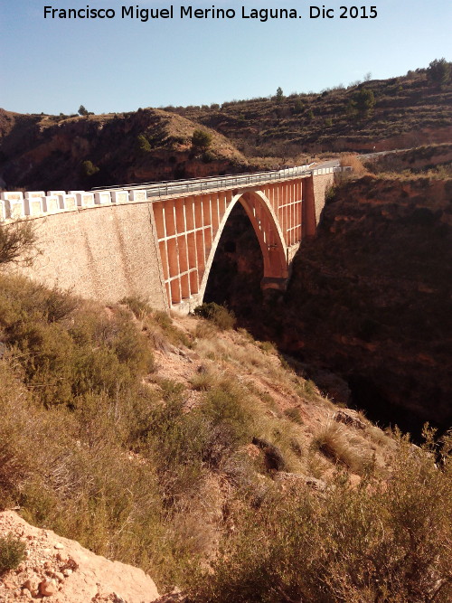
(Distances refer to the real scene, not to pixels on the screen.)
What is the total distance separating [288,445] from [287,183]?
24.1 meters

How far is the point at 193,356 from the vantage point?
14531mm

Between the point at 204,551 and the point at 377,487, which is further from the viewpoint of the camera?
the point at 204,551

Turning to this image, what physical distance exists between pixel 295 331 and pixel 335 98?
54.2 meters

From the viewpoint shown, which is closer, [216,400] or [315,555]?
[315,555]

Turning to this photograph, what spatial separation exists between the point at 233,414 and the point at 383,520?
17.7 feet

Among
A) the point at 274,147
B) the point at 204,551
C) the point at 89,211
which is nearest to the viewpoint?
the point at 204,551

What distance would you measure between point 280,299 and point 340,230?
819 cm

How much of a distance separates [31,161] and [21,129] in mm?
13213

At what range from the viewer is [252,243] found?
127 ft

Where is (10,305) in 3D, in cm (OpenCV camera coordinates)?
(-411, 7, 805)

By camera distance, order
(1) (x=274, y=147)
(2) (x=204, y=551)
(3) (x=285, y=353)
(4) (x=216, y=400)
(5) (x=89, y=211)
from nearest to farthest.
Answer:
(2) (x=204, y=551) < (4) (x=216, y=400) < (5) (x=89, y=211) < (3) (x=285, y=353) < (1) (x=274, y=147)

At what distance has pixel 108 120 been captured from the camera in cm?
6272

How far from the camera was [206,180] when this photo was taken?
23219 mm

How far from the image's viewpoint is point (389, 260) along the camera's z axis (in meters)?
31.6

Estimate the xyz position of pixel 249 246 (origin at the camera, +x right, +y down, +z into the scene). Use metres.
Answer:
(2.12, -5.07, 38.84)

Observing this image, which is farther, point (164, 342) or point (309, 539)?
point (164, 342)

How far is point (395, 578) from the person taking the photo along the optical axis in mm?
3582

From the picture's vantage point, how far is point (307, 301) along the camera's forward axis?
33281 millimetres

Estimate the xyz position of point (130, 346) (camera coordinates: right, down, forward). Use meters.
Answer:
(-2.33, 1.11, 10.34)

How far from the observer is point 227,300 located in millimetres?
36656

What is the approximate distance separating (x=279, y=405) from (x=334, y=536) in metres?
10.6

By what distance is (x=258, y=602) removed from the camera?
392 cm
